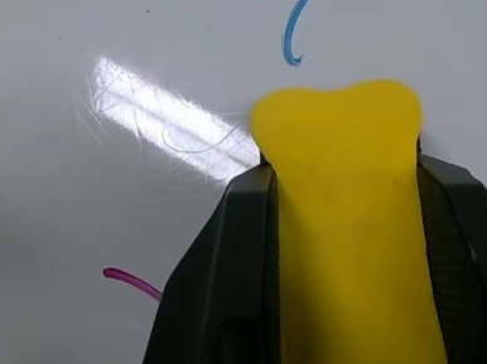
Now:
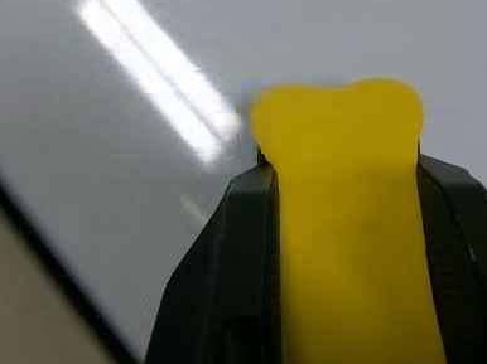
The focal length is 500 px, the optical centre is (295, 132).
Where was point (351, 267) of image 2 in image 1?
moved
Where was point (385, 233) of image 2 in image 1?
moved
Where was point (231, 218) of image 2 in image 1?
on the gripper
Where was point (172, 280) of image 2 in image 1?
on the gripper
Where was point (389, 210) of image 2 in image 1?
moved
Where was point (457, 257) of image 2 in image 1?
on the gripper
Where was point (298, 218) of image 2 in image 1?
moved
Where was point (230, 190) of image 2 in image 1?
on the gripper
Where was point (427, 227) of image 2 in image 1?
on the gripper
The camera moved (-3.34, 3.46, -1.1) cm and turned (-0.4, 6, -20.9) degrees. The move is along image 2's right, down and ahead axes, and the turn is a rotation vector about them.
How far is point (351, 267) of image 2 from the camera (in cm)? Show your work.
Same point in image 1: it moved, so can't triangulate
Depth ~ 8.3 cm
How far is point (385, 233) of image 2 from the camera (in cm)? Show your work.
Same point in image 1: it moved, so can't triangulate
Depth ~ 8.6 cm
